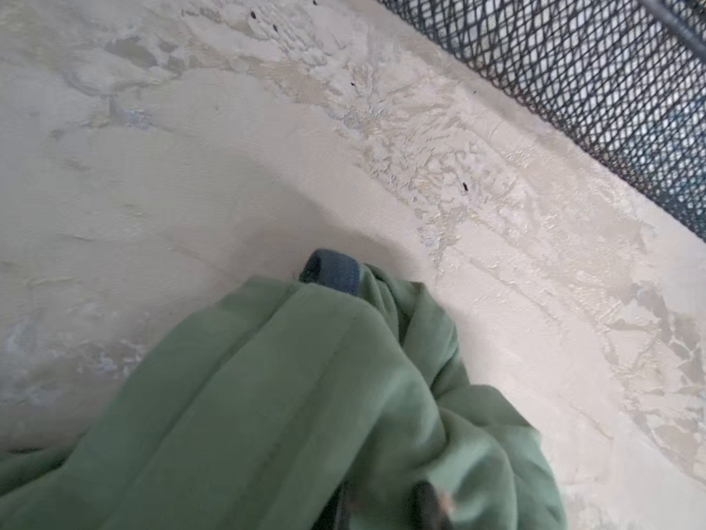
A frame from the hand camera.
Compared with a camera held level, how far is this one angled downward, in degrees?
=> approx. 66°
